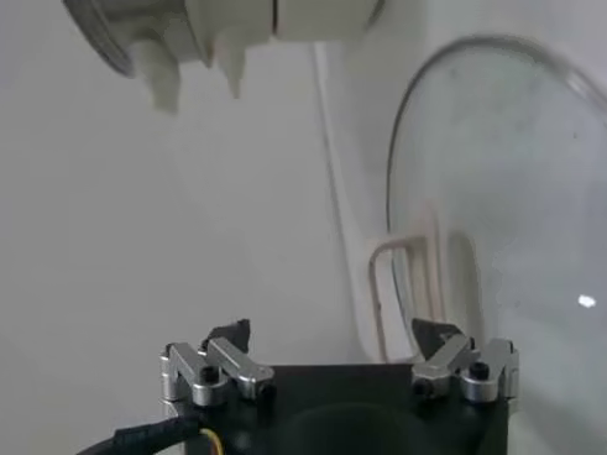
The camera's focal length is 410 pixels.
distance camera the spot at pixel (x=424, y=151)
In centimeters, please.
Looks like 29.4 centimeters.
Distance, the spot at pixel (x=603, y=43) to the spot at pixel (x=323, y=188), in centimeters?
I'd say 51.3 centimeters.
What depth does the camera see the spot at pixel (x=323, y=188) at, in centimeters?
About 64.7 centimeters.
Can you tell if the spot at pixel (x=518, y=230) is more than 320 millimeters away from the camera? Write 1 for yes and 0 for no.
0
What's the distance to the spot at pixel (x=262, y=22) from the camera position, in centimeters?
29.5 centimeters, roughly.
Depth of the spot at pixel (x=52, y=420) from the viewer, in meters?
The spot at pixel (x=52, y=420) sits about 0.641 meters away.
